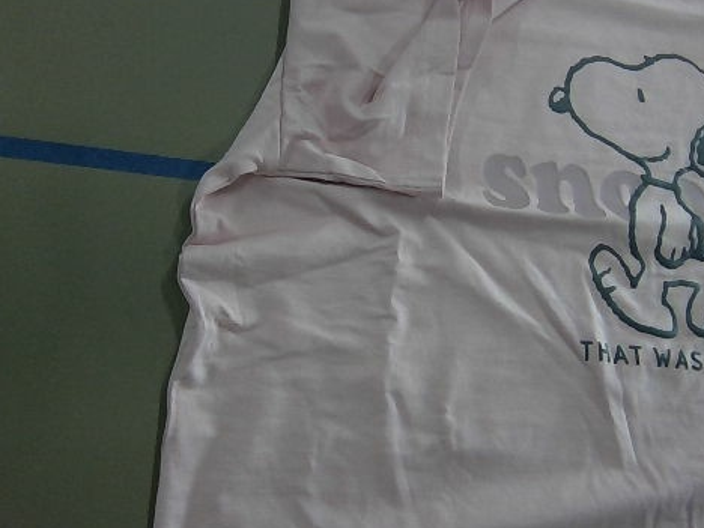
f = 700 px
Input: Calculate the distance from the surface at (6,118) to the surface at (39,184).
Output: About 3.5 cm.
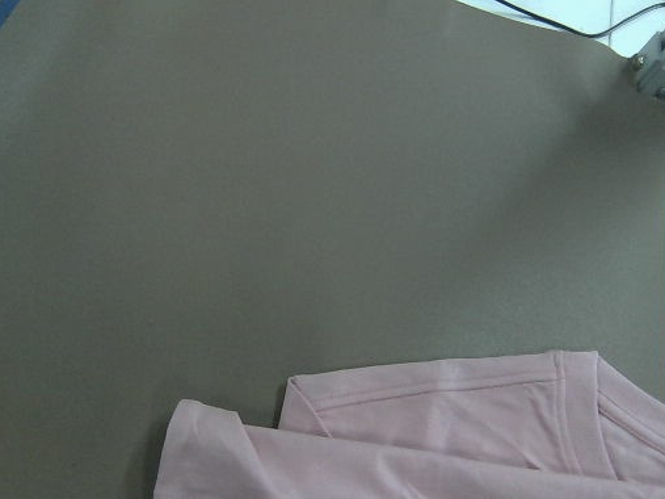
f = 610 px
Input: Calculate the distance from the surface at (466,247) to the surface at (266,430).
Output: About 14.2 cm.
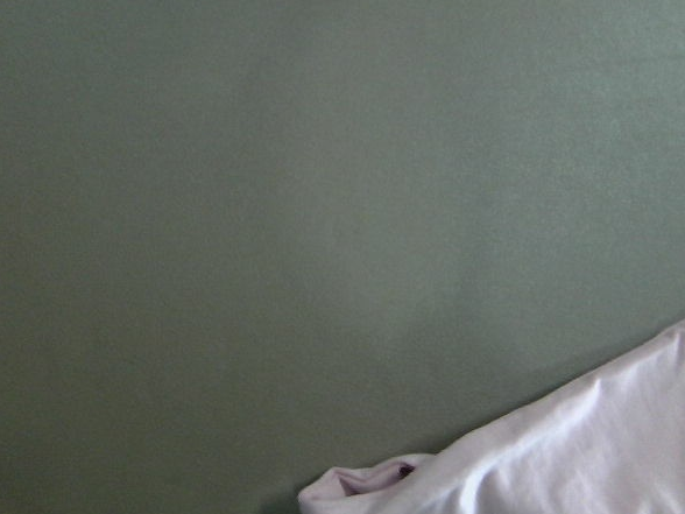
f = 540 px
Input: Calculate the distance from the surface at (538,86) to the surface at (564,104).
Output: About 1.0 cm.
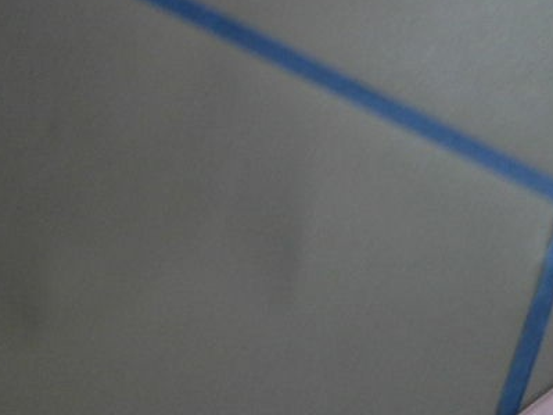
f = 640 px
Input: Calculate the distance from the surface at (370,156) to the surface at (193,25).
Output: About 8.2 cm.
